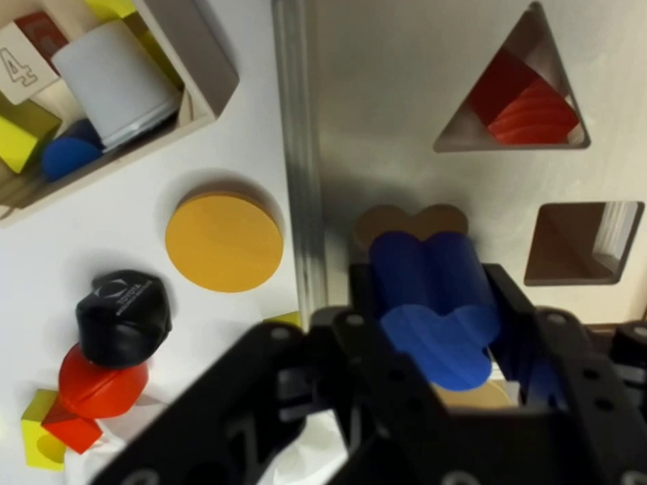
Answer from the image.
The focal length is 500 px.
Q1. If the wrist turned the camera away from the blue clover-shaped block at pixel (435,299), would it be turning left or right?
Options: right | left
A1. left

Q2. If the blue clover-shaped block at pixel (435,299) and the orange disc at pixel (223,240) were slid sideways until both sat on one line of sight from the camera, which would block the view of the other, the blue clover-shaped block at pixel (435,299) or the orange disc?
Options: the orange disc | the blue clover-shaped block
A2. the blue clover-shaped block

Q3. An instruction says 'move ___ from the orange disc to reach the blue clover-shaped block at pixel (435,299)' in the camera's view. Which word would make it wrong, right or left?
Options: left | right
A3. left

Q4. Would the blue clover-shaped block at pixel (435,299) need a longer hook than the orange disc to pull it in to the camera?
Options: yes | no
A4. no

